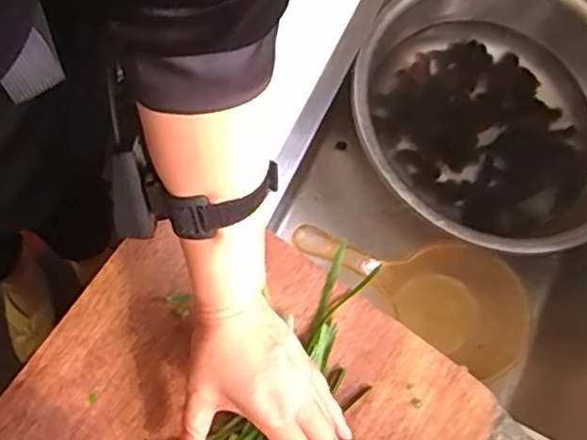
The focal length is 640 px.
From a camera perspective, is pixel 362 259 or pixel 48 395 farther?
pixel 362 259

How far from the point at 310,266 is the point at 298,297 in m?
0.029

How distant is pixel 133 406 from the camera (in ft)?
1.743

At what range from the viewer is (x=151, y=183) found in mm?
435

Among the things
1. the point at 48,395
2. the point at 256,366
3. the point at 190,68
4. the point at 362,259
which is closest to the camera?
the point at 190,68

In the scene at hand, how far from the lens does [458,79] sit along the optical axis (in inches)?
34.96

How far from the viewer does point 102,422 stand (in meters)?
0.519

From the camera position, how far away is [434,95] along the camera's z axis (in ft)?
2.861

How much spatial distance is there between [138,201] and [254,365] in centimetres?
14.5

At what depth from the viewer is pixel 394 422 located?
1.830 ft

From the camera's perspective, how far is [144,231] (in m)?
0.455

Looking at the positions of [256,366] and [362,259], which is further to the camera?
[362,259]

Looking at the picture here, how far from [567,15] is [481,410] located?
0.535m

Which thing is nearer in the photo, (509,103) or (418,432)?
(418,432)

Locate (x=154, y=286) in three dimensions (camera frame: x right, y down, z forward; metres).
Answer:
(-0.123, 0.059, 0.553)

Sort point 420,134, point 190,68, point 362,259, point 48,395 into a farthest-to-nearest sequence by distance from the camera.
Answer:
point 420,134
point 362,259
point 48,395
point 190,68

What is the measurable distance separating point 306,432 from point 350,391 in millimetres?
88

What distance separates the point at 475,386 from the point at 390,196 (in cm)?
34.4

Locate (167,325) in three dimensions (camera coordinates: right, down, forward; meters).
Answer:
(-0.112, 0.093, 0.556)

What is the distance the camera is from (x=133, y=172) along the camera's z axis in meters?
0.437

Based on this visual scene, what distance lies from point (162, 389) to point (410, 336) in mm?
219

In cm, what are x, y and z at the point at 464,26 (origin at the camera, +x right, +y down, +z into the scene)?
(21.9, -25.5, 88.5)

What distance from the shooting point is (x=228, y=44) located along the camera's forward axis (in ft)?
1.130
